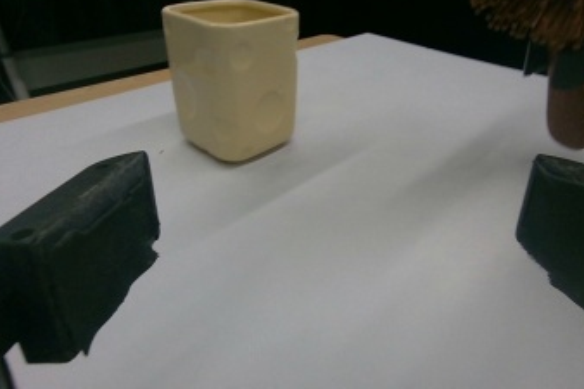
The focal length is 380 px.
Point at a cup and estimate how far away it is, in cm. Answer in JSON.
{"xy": [230, 35], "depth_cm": 24.4}
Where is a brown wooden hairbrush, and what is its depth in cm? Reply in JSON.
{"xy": [557, 9], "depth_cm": 17.4}
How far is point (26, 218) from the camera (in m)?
0.062
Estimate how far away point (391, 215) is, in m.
0.268
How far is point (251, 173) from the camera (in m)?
0.302
